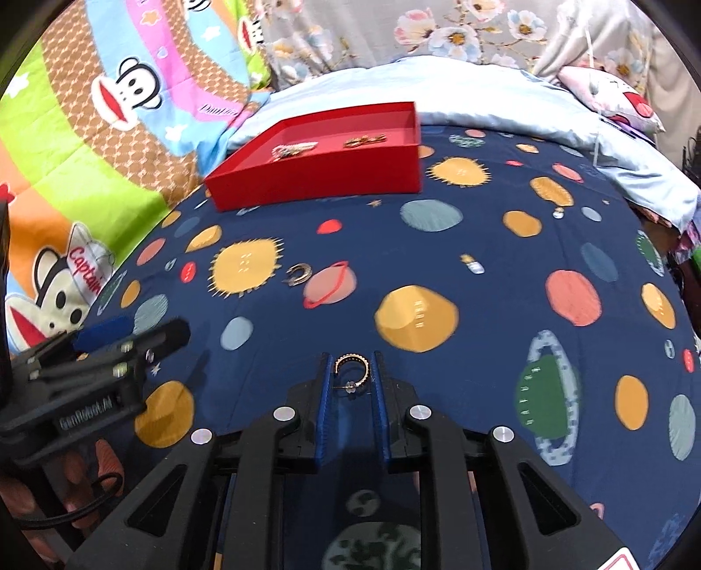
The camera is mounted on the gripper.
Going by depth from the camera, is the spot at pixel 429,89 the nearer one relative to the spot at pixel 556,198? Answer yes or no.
no
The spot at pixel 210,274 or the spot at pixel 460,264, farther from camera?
the spot at pixel 210,274
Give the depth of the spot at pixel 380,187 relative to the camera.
about 24.0 cm
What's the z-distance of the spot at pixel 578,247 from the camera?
about 16.5 cm
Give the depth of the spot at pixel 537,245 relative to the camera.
about 17.3 cm
